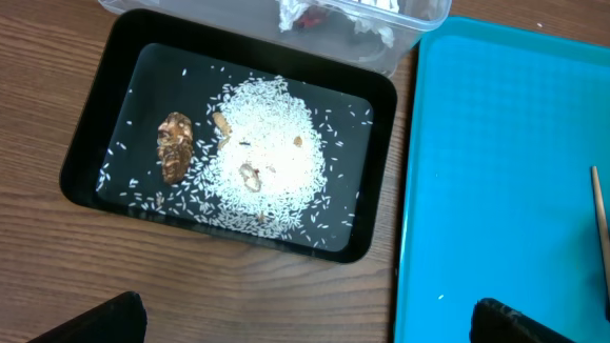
Operator: Where do I need to move, side to side and up and down, to be pointing at the black tray at pixel [228, 51]? No need to be exact.
Robot: 8 cm left and 5 cm up, roughly.
Operator: Report fingertip-to-teal tray at pixel [530, 104] range. No need to be exact.
Robot: 42 cm, roughly.
Operator: how far ahead of the gripper tips is the black tray at pixel [228, 51] along its axis
No need to be exact.
Robot: Roughly 29 cm.
